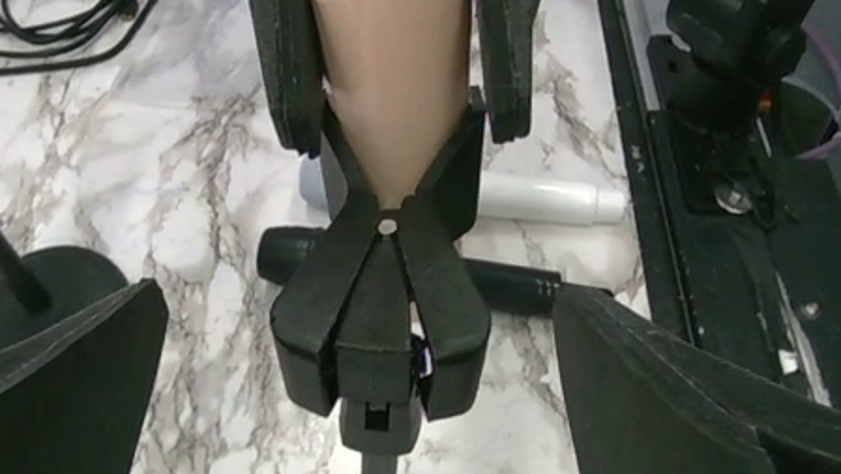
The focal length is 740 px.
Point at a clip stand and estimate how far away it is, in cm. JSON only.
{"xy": [341, 326], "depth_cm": 13.5}
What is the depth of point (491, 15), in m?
0.13
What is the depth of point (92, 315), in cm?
12.2
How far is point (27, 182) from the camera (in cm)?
58.3
